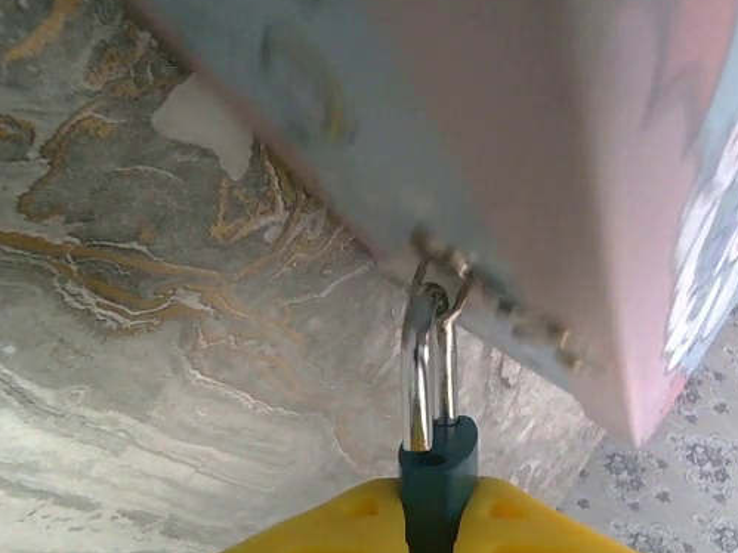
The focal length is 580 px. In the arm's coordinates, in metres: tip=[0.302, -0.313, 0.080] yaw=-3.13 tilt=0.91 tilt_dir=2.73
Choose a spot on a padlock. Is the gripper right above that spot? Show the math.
Padlock: pixel (437, 482)
Where the gripper would land: (200, 327)
Offset right in the picture ≈ -0.003 m
Offset up in the picture ≈ 0.019 m, ignoring height (the point only appears below the landing spot because of the viewpoint)
Picture right, in the arm's axes = (cos(yaw), sin(yaw)) = (cos(-3.13), sin(-3.13)) = (-1.000, -0.012)
Picture up, in the arm's axes = (-sin(yaw), cos(yaw)) = (0.012, -1.000)
Move = offset right * picture right + offset up * picture up = -0.003 * (-1.000, -0.012) + 0.019 * (0.012, -1.000) = (0.003, -0.019) m
New position = tip + move = (0.302, -0.313) + (0.003, -0.019) = (0.305, -0.332) m
Length of the move = sqrt(0.003^2 + (-0.019)^2) = 0.019 m
Lined up (within 0.02 m)? 0.019 < 0.02, so yes
